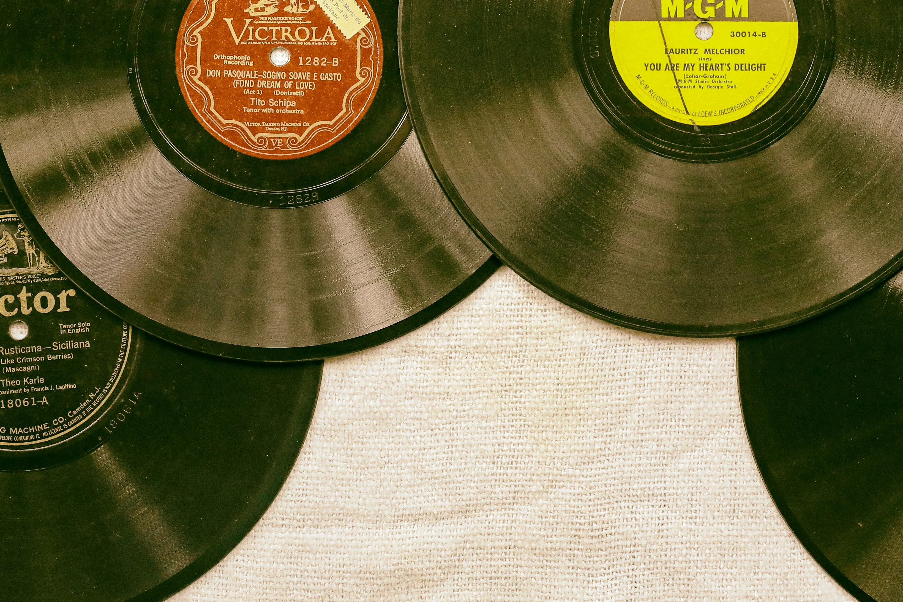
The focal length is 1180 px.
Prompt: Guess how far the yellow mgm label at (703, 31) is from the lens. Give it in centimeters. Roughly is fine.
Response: 48

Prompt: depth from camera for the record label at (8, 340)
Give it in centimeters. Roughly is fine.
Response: 50

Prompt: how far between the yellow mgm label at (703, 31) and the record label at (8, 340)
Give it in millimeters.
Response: 319

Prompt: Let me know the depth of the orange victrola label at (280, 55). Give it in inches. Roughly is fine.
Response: 19

